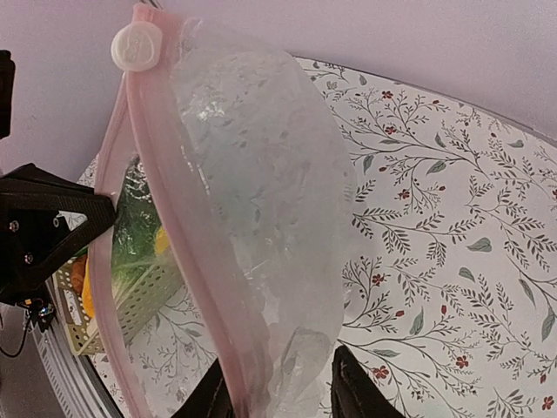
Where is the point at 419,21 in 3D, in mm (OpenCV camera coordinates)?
(195, -261, 328)

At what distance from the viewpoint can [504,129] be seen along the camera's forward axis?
0.333 metres

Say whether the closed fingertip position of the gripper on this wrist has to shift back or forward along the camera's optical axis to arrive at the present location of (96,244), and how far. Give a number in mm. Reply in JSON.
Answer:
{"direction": "forward", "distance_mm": 53}

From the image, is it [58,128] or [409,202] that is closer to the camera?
[409,202]

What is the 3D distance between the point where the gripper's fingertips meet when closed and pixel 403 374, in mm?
249

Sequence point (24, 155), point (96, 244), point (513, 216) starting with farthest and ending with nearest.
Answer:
1. point (24, 155)
2. point (513, 216)
3. point (96, 244)

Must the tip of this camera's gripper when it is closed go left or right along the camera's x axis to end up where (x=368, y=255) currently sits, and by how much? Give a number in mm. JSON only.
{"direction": "right", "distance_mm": 104}

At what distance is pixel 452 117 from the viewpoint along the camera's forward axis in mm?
372

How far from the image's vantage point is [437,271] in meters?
0.299

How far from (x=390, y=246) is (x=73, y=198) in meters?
0.317

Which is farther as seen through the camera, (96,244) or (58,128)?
(58,128)

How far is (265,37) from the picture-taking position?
0.570 m

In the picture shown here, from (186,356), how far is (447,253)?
359mm

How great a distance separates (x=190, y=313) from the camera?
1.271ft

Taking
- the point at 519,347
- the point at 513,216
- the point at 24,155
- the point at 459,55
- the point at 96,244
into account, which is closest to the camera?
the point at 96,244

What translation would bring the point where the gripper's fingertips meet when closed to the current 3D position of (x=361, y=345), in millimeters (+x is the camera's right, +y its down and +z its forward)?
(89, 100, 202)

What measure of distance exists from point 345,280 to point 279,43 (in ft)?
1.621

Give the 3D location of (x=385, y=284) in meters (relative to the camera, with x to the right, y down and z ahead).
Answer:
(0.121, 0.087, 0.315)

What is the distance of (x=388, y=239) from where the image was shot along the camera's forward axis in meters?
0.337

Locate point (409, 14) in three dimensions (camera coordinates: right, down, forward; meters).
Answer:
(0.182, -0.270, 0.328)

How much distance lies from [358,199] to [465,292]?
0.177m

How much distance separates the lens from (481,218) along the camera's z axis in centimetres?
30.1

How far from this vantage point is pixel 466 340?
0.832ft

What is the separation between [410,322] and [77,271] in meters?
0.514

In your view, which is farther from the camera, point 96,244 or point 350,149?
point 350,149

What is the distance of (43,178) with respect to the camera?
0.439 feet

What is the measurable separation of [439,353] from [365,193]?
21.7 cm
